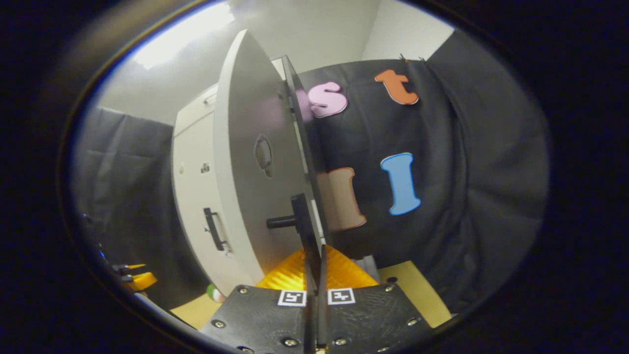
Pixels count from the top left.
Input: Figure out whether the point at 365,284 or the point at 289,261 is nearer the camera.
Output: Comparing the point at 289,261 with the point at 365,284, the nearer to the camera is the point at 365,284.
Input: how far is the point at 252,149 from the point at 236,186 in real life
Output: Straight-line distance, the point at 236,186 to the point at 252,149: 50 mm.
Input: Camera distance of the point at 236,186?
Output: Relative to the camera, the point at 236,186 sits at a depth of 99 mm.
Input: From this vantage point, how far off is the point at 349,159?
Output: In this image, the depth of the point at 349,159 is roughly 663 mm.
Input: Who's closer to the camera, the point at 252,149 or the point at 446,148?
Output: Of the point at 252,149 and the point at 446,148, the one in front from the camera's view is the point at 252,149.
